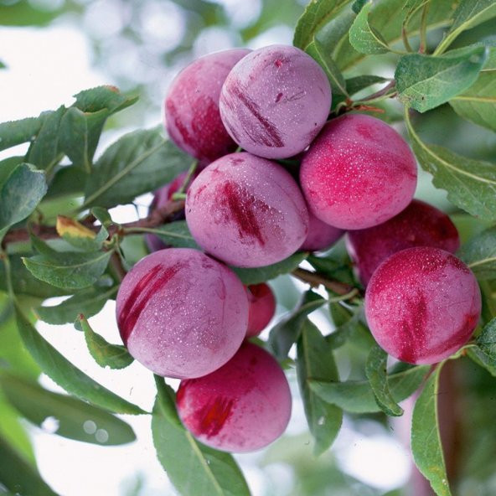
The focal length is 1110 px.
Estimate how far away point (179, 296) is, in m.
0.410
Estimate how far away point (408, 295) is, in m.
0.411
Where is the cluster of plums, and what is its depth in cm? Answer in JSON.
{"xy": [271, 229], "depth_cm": 41.2}
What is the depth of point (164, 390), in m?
0.456
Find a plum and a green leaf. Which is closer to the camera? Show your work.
Plum: pixel (181, 313), depth ≈ 40.7 cm
Green leaf: pixel (322, 369), depth ≈ 48.1 cm
Compare the depths: 40.7 < 48.1
Answer: plum
